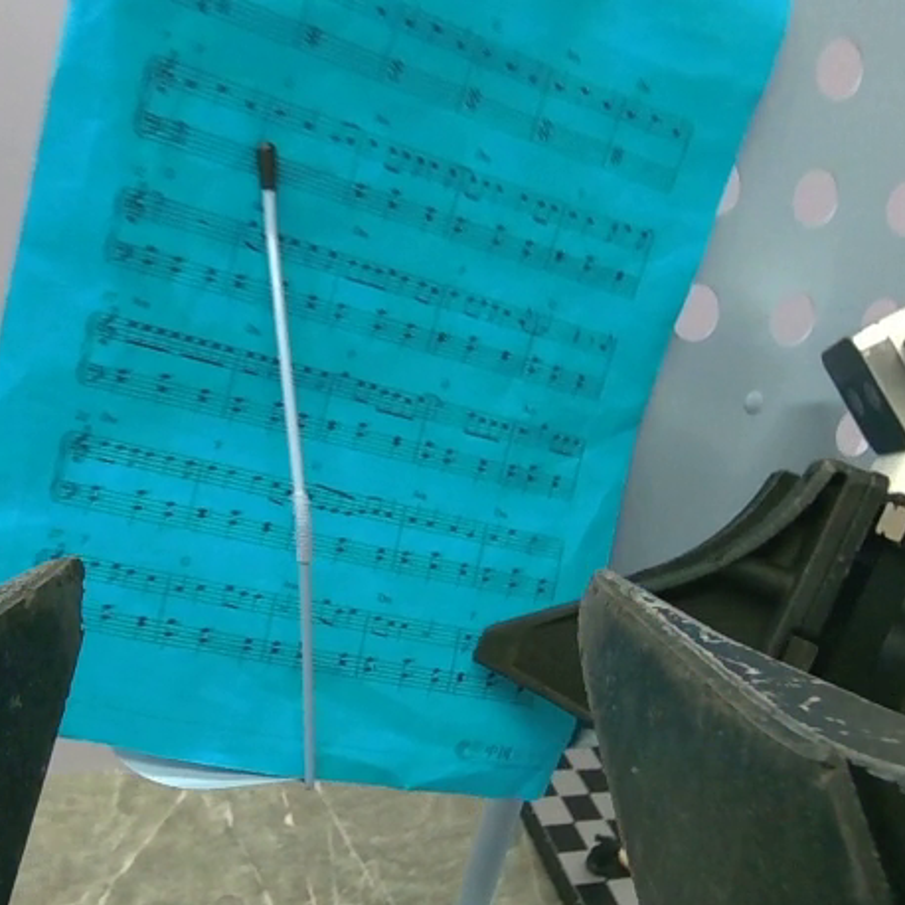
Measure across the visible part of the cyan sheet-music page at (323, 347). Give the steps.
Physical size ≈ 20.5 cm
Endpoints: (12, 282), (640, 414)
Size in the image = √((640 − 12)² + (414 − 282)²) = 642 px
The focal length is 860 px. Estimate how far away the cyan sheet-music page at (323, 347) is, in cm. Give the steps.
Depth = focal length × physical size / size in the image = 860 × 20.5 / 642 = 27.5 cm
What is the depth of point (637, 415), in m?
0.30
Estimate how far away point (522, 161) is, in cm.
26.4
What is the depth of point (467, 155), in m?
0.26
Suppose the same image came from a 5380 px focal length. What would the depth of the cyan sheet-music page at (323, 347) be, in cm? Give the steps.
Depth = focal length × physical size / size in the image = 5380 × 20.5 / 642 = 171.8 cm
